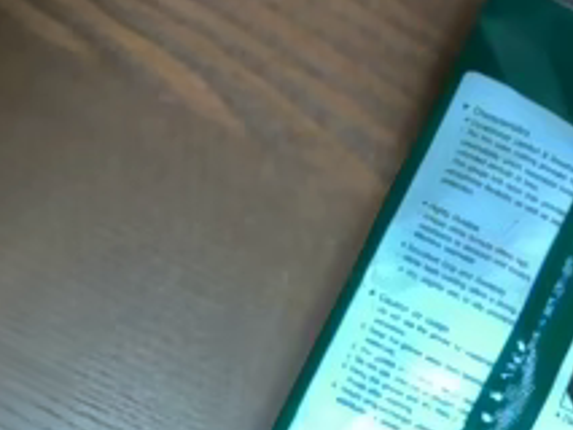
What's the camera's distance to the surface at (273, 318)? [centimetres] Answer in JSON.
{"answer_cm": 32.3}

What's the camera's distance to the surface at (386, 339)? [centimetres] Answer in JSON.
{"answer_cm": 27.7}

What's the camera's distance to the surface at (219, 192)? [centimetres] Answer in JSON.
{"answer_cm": 32.8}

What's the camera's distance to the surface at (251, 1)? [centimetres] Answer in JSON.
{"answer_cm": 33.3}

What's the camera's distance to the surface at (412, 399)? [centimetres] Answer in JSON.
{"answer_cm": 27.4}

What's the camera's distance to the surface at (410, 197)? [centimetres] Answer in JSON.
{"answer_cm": 28.5}

